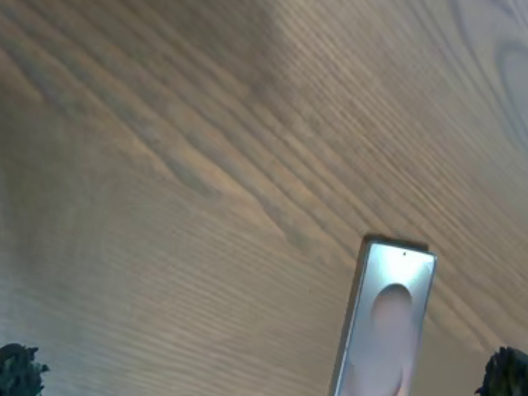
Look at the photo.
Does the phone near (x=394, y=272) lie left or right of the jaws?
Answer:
right
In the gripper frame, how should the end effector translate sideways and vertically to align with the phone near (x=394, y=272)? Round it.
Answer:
10 centimetres to the right; 12 centimetres down
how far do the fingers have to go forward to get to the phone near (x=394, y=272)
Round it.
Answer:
22 centimetres
